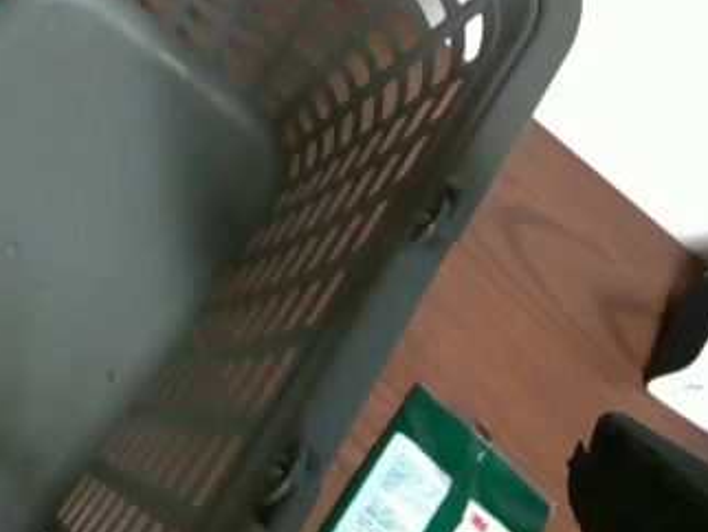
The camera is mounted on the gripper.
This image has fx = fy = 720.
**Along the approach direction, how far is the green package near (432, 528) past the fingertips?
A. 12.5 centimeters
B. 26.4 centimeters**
B.

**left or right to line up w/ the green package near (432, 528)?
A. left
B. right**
B.

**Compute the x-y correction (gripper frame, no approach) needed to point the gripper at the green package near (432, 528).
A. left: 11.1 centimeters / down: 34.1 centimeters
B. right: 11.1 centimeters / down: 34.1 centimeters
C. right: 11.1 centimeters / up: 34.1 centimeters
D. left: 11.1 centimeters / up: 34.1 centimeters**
B.

